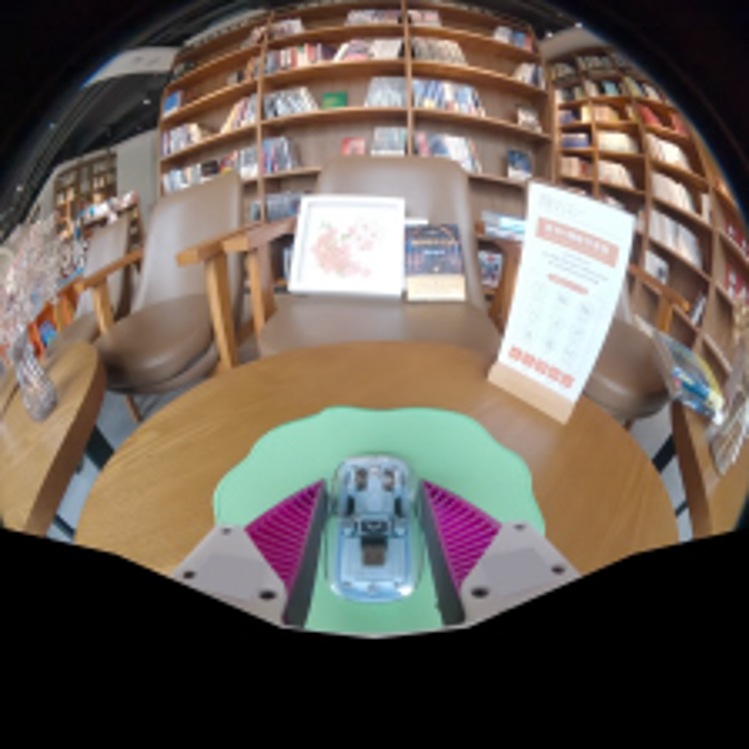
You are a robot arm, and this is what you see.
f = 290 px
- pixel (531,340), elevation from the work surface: 6 centimetres
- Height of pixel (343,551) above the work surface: 2 centimetres
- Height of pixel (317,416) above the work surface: 0 centimetres
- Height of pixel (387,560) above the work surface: 2 centimetres
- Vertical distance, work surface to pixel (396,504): 2 centimetres
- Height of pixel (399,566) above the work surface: 2 centimetres
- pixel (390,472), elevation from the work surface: 2 centimetres
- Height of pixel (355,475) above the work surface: 2 centimetres
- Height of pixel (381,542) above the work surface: 2 centimetres
